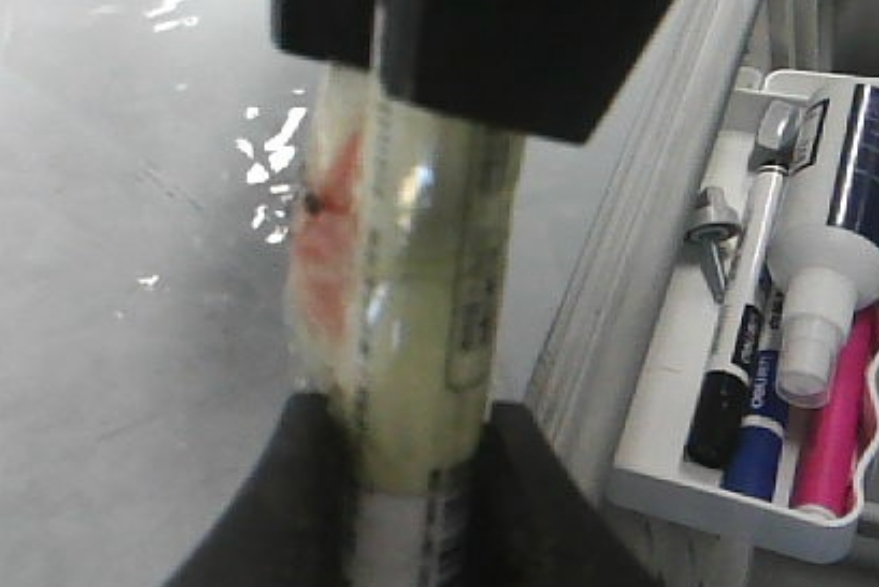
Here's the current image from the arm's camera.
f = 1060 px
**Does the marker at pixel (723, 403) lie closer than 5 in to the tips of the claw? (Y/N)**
N

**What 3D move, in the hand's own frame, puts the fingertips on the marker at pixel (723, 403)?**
right: 4.5 in, down: 5.3 in, forward: 8.8 in

